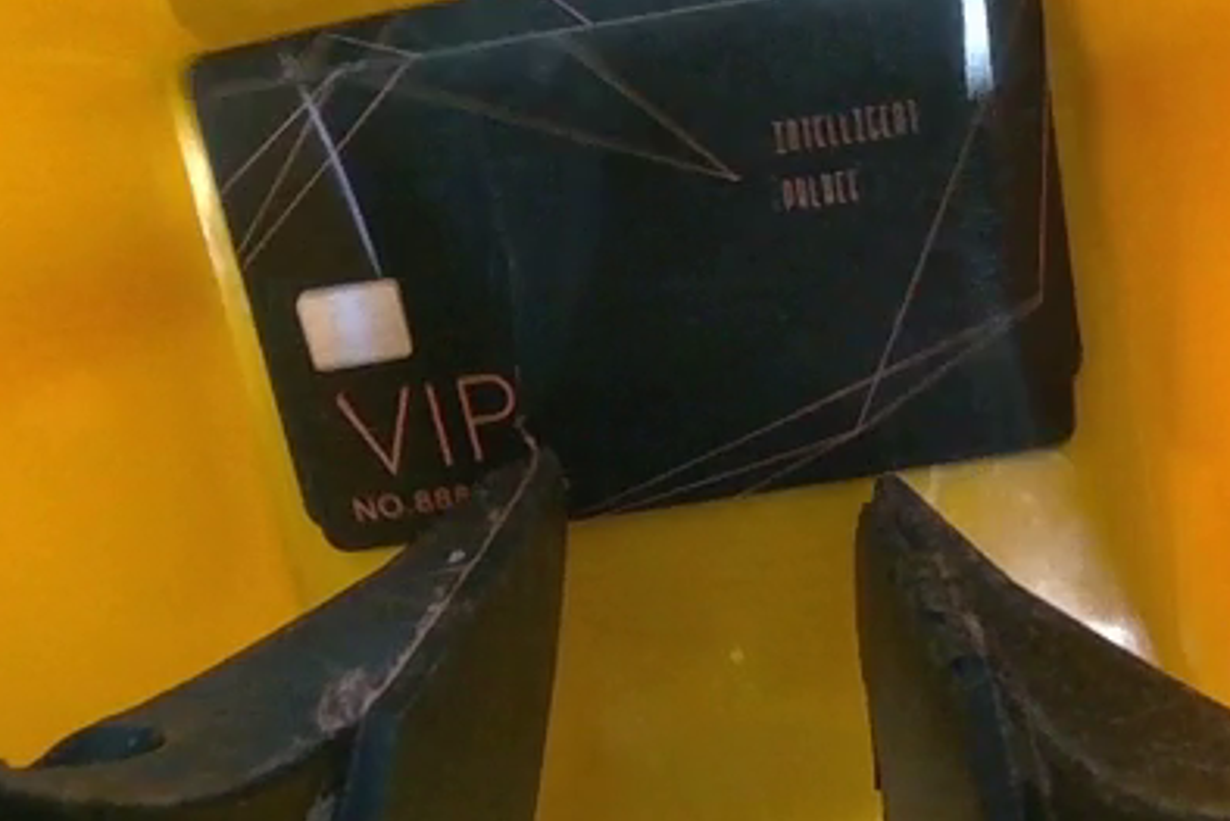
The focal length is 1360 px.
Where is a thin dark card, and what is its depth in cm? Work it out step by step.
Location: (641, 201)
Opposite edges: (254, 316), (1049, 157)
Size in the image = √((1049 − 254)² + (316 − 157)²) = 811 px
Actual size ≈ 8.9 cm
Distance = focal length × actual size ÷ size in the image = 1360 × 8.9 ÷ 811 = 14.9 cm
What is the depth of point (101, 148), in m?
0.13
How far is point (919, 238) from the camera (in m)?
0.14
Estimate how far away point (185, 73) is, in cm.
14.5
